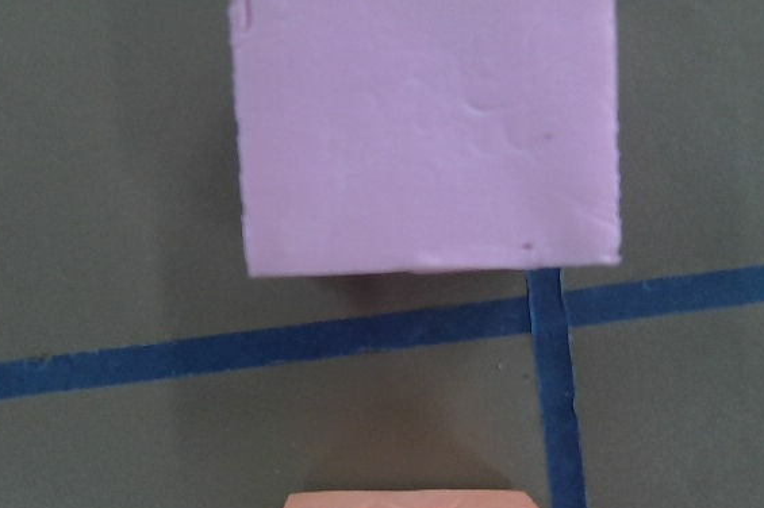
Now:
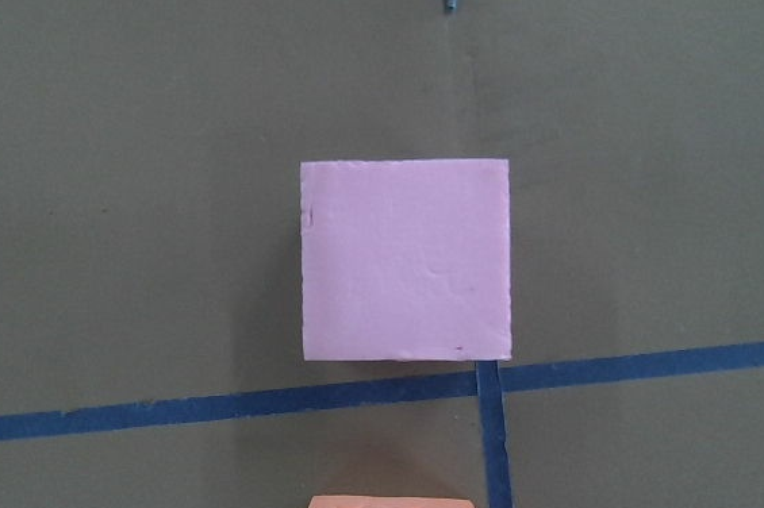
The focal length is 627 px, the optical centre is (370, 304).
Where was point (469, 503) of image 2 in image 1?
[527, 496]
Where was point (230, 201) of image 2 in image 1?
[144, 47]
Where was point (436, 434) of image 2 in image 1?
[470, 392]
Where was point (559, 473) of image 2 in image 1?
[653, 443]
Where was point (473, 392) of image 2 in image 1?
[526, 328]
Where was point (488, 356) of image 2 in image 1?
[580, 258]
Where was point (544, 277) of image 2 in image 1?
[631, 150]
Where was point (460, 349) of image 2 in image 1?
[529, 247]
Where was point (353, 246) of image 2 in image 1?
[329, 64]
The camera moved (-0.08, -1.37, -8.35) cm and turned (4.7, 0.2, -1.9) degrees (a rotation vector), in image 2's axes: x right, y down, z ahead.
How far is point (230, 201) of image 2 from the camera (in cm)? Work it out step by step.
Match in image 1: (144, 47)
Lens distortion: small
With the camera's turn undone = (144, 47) rotated by (-4.7, -0.2, 1.9) degrees = (156, 98)
Shift in y = 98 - 201 = -103 px
Pixels from centre = 98 - 304 = -206 px
Depth = (focal length × move down - pixels from centre × move ahead) / shift = (627 × (-1.37) - (-206) × (-8.35)) / (-103) = (-858.99 - 1720.1) / (-103) = -2579.09 / (-103) = 25.0 cm
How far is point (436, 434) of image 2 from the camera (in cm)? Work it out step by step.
Match in image 1: (470, 392)
Lens distortion: small
With the camera's turn undone = (470, 392) rotated by (-4.7, -0.2, 1.9) degrees = (465, 448)
Shift in x = 465 - 436 = 29 px
Pixels from centre = 465 - 370 = 95 px
Depth = (focal length × move right - pixels from centre × move ahead) / shift = (627 × (-0.08) - 95 × (-8.35)) / 29 = (-50.16 - (-793.25)) / 29 = 743.09 / 29 = 25.6 cm
